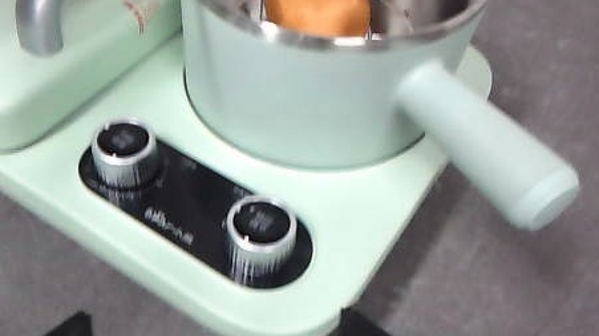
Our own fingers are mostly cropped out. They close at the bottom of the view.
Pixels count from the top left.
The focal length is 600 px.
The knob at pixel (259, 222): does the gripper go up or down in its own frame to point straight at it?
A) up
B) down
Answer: B) down
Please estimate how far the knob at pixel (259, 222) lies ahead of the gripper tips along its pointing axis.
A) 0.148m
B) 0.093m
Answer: A) 0.148m
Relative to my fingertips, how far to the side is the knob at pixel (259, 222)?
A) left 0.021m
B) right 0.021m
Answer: B) right 0.021m
